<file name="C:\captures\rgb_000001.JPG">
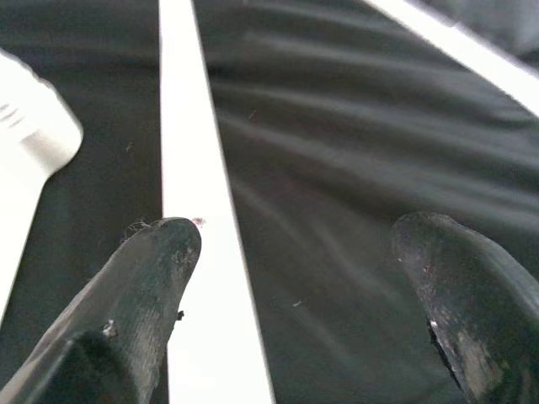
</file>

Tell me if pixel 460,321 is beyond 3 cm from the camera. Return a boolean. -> true
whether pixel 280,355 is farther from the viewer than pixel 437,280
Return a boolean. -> true
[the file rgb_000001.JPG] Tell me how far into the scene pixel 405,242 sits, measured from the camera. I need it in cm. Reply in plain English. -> Its depth is about 9.4 cm.
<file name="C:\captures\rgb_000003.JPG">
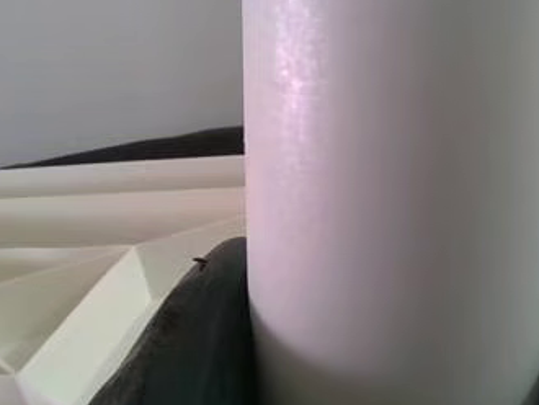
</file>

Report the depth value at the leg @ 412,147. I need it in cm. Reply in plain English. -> About 5.8 cm.
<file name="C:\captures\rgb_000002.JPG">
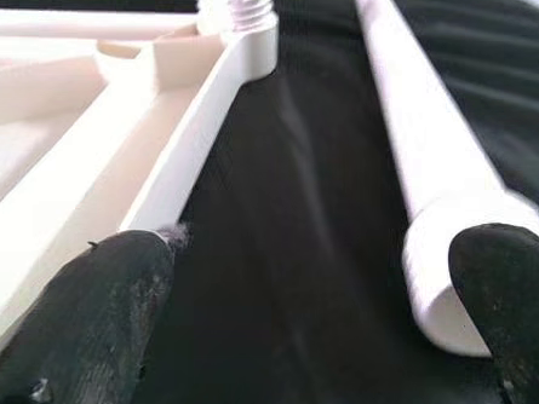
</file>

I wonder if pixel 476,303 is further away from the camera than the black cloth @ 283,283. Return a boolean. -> false
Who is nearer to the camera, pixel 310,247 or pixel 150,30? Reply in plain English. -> Pixel 310,247 is closest.
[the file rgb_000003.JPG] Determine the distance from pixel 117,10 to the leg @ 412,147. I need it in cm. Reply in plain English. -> Somewhere around 55.7 cm.
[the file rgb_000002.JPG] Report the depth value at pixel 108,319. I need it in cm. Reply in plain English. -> Maybe 6.9 cm.
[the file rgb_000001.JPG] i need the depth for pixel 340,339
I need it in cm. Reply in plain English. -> Maybe 16.1 cm.
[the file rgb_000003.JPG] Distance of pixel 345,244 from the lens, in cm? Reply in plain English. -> 6.2 cm from the camera.
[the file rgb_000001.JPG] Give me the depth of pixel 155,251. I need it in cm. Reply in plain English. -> Somewhere near 7.4 cm.
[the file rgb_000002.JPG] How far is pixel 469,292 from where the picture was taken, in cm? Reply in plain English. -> 9.4 cm or so.
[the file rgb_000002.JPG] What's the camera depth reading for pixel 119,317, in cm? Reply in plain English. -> Roughly 7.2 cm.
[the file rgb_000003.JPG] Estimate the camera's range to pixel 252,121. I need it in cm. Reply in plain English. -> About 7.0 cm from the camera.
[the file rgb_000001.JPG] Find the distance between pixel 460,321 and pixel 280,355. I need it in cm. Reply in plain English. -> 10.7 cm
